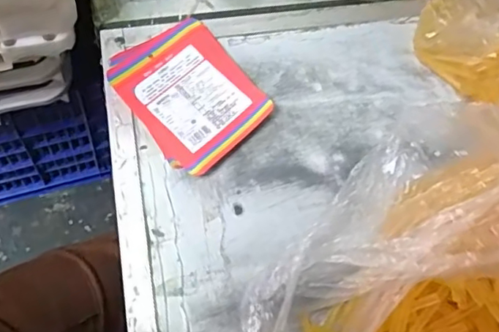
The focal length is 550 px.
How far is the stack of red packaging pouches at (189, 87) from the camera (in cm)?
57.7
